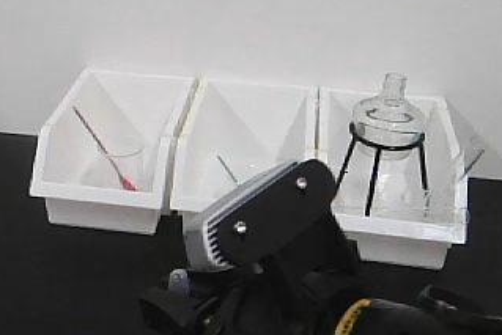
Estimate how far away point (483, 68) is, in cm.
97.0
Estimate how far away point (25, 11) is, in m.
1.047
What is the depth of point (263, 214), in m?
0.362
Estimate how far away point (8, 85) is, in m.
1.097
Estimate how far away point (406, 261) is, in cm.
85.1
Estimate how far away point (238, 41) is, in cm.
100.8
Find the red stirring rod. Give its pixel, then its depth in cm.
(126, 184), 99.4 cm
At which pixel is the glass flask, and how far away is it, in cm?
(387, 125), 84.7 cm
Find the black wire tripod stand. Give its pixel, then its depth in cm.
(419, 142), 95.3 cm
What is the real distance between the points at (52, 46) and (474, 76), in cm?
55.3
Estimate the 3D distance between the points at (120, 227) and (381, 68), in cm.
38.7
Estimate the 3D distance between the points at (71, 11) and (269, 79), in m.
0.279
